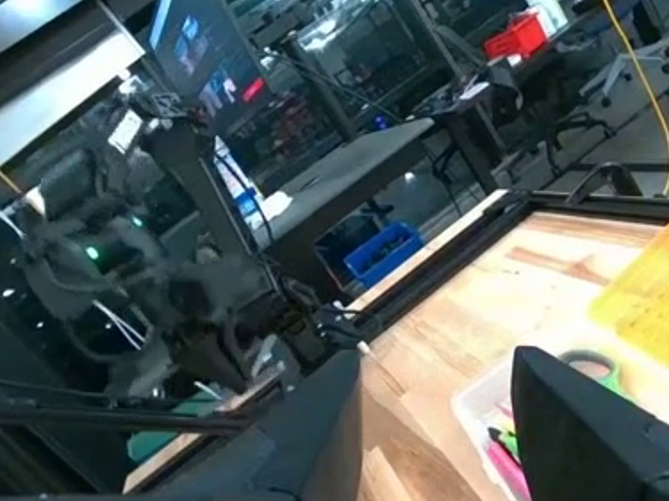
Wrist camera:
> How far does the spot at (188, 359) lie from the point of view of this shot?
0.56 m
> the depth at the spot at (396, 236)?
3.45 m
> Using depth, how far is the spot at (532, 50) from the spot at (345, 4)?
1.55 m
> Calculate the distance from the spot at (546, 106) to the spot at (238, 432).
3.29 m
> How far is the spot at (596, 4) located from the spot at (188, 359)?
2.62 m
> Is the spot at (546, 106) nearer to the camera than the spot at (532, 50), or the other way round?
the spot at (532, 50)
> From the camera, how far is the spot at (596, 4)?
2.50 m
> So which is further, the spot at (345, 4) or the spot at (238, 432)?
the spot at (345, 4)
